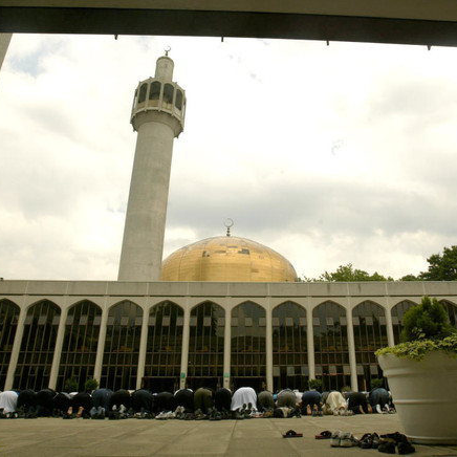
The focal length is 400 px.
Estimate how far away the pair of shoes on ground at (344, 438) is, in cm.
449.6
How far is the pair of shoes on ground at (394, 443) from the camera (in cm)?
392.8
